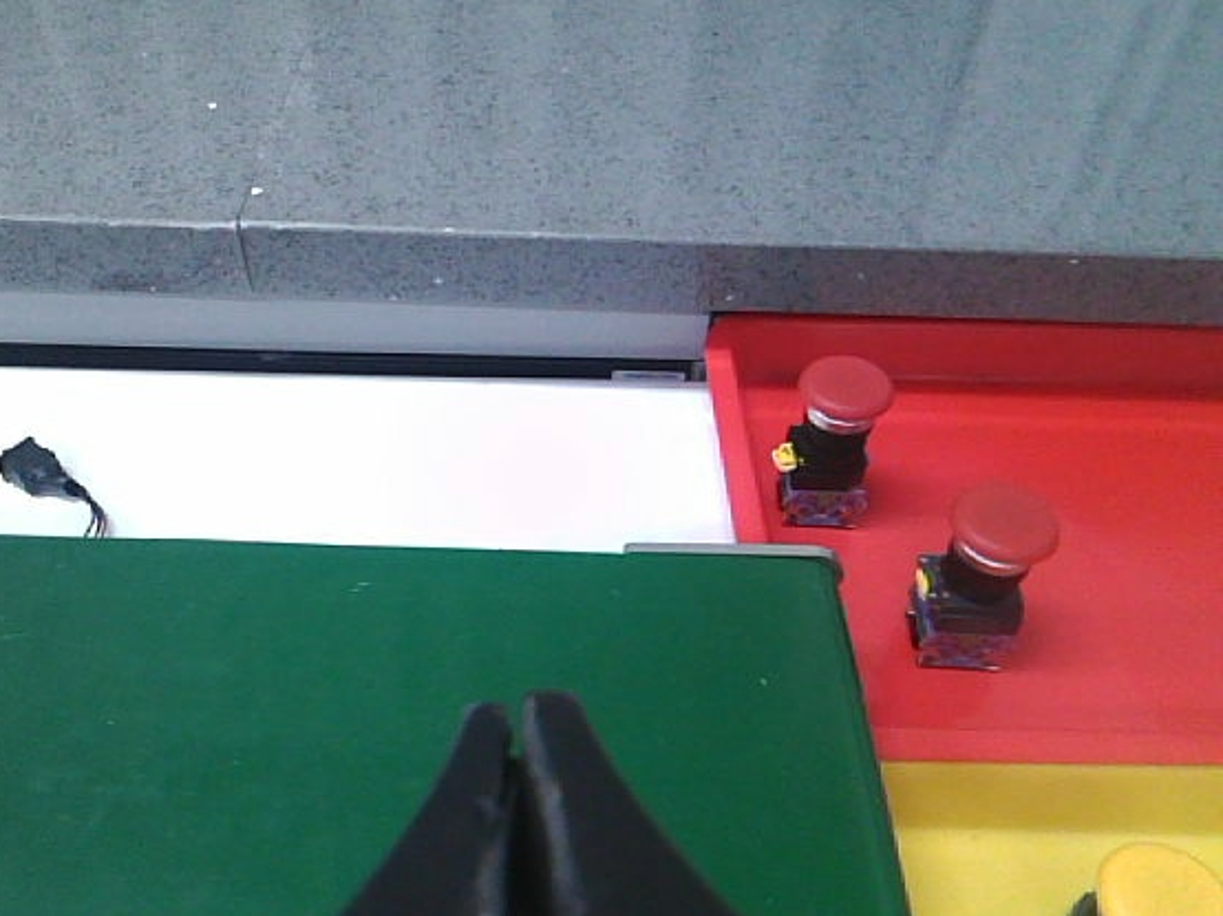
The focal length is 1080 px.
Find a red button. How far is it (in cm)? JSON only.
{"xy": [1005, 524], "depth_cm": 39.2}
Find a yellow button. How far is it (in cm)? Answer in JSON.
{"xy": [1157, 897], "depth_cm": 29.8}
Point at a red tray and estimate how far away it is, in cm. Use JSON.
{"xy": [1087, 413], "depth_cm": 53.6}
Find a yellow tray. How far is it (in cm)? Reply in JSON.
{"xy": [1005, 844], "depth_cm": 38.4}
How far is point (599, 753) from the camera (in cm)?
10.0
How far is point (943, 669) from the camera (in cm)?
43.4
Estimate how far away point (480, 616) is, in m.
0.372
